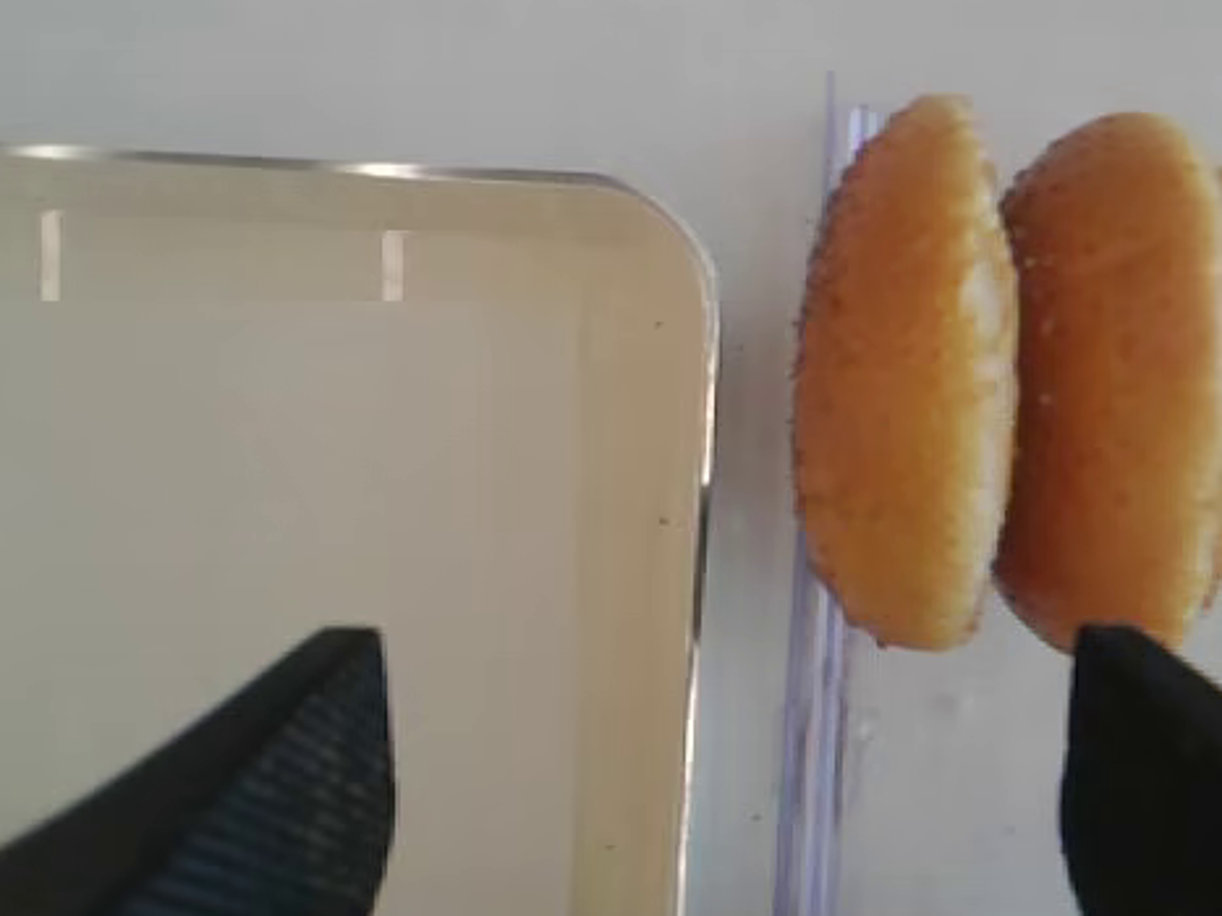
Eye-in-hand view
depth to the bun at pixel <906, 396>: 176 mm.
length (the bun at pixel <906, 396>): 85 mm.
